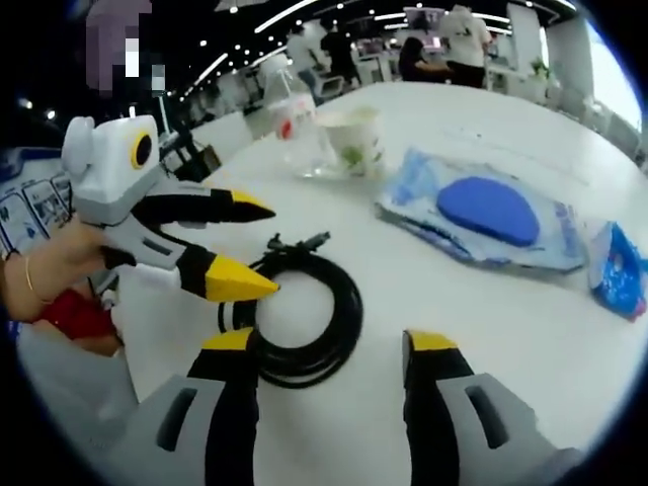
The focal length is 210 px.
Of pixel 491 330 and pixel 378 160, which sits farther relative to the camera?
pixel 378 160

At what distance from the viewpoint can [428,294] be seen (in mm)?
139

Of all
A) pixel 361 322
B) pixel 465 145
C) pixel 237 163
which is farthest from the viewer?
pixel 237 163

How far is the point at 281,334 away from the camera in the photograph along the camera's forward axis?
0.15 m

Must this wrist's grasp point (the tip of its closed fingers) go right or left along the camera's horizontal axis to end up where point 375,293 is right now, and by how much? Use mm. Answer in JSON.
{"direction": "right", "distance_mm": 23}

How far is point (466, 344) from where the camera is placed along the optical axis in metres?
0.10

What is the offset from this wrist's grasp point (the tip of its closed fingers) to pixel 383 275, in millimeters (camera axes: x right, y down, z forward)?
(31, -27, 32)

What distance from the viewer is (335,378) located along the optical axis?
0.383 feet

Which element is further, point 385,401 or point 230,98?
point 230,98

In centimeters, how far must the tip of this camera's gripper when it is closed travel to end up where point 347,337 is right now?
0.9

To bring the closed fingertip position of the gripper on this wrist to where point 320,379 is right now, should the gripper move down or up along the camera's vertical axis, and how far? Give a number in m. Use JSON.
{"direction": "down", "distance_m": 0.035}

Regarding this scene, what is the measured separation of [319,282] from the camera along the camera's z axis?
0.17m

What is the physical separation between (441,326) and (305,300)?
0.340 ft

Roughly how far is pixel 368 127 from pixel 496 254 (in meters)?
0.17

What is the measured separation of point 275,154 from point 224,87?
4.82 meters

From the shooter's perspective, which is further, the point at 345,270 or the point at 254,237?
the point at 254,237

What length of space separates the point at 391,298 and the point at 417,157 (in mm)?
161

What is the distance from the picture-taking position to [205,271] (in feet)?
0.33

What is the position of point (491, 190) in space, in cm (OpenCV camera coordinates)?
(16.3, -4.8, 16.6)

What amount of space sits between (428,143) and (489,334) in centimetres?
28.1

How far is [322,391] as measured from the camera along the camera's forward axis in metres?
0.11

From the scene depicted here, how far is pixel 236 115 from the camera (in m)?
1.61

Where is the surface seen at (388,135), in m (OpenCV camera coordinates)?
(0.103, -0.179, 0.330)

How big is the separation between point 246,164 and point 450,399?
1.561 ft

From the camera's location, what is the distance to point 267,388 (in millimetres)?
120

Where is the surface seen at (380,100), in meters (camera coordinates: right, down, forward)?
(0.152, -0.406, 0.524)

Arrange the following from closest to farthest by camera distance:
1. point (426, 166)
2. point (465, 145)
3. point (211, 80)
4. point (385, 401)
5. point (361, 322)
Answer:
point (385, 401)
point (361, 322)
point (426, 166)
point (465, 145)
point (211, 80)
